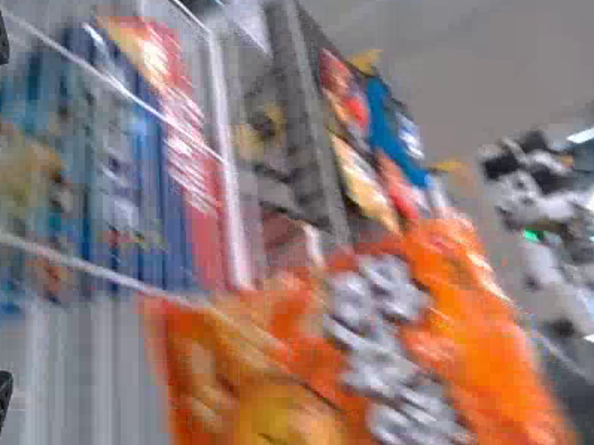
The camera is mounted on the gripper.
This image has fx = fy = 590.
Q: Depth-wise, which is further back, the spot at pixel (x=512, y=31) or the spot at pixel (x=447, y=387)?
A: the spot at pixel (x=512, y=31)
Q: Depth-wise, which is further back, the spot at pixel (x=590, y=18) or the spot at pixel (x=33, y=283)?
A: the spot at pixel (x=590, y=18)
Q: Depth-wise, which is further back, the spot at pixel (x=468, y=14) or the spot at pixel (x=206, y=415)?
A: the spot at pixel (x=468, y=14)
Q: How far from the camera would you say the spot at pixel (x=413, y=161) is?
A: 1.84 m
